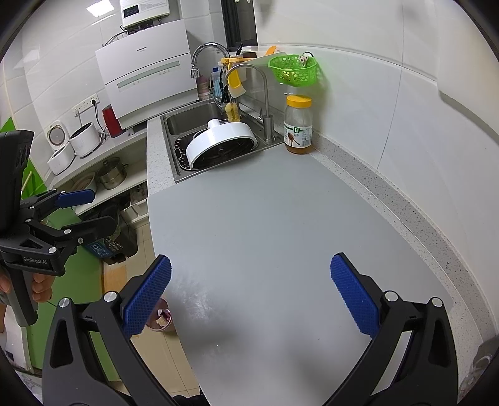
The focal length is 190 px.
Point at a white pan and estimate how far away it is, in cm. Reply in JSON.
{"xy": [217, 134], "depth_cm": 48.8}
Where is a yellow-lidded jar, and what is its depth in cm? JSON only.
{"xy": [298, 116], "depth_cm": 48.6}
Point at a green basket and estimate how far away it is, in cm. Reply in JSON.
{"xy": [284, 64], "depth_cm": 47.3}
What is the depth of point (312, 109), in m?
0.527
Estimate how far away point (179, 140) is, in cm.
75.2
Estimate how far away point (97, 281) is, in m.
1.063
